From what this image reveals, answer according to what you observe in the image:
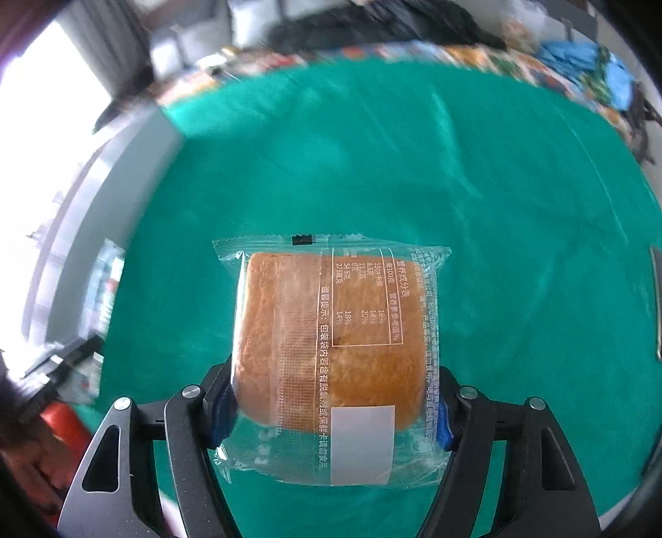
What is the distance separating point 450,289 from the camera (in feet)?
0.58

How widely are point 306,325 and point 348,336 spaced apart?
0.051 ft

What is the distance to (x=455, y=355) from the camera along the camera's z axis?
0.522 feet

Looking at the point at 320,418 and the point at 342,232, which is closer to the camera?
the point at 320,418

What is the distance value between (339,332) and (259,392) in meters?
0.04

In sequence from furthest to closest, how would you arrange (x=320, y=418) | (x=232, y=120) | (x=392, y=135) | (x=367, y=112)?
(x=232, y=120), (x=367, y=112), (x=392, y=135), (x=320, y=418)

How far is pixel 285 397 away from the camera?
0.08 meters

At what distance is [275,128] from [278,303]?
11.49 inches

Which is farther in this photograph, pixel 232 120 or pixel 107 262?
pixel 232 120

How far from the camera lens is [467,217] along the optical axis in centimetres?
19.5

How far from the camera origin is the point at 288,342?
0.286 feet

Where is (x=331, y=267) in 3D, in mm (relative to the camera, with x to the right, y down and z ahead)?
(2, -3, 100)

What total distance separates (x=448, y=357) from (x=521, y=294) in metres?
0.08

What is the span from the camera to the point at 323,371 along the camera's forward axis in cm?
8.3

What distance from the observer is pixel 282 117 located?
11.98 inches

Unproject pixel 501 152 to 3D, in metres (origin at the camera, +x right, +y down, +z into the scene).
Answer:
(0.197, -0.137, 0.214)

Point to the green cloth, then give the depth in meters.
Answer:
[413,165], 0.227 meters

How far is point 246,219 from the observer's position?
244mm

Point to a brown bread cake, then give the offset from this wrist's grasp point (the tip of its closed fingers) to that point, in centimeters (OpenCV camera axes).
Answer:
[331,339], offset (0.0, -1.4, -4.3)
